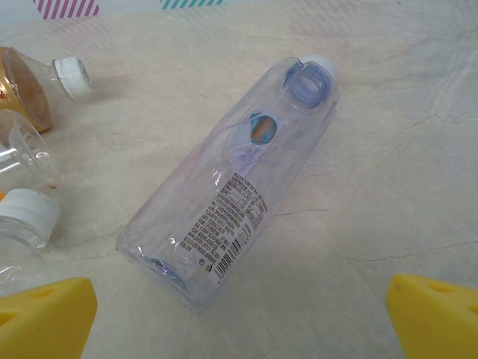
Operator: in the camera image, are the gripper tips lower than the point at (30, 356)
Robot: No
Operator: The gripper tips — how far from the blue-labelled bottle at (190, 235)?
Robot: Approximately 3.8 cm
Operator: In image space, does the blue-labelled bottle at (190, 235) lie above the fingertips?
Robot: Yes
